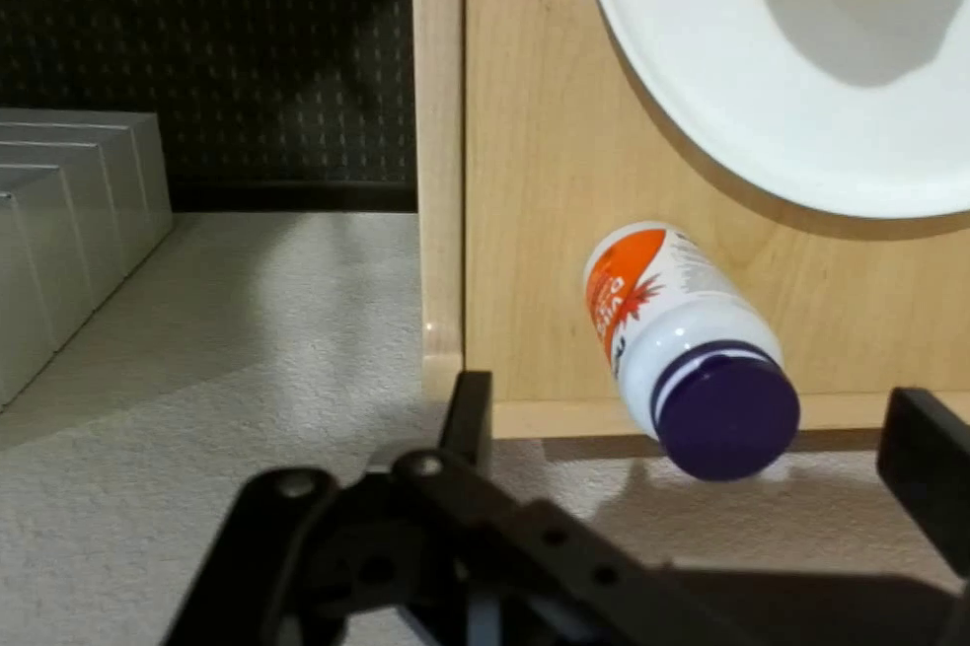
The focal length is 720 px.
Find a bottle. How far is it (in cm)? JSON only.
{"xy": [688, 340], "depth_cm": 21.1}
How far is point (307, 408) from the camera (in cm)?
52.1
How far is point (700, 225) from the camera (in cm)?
28.6
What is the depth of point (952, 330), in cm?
32.5
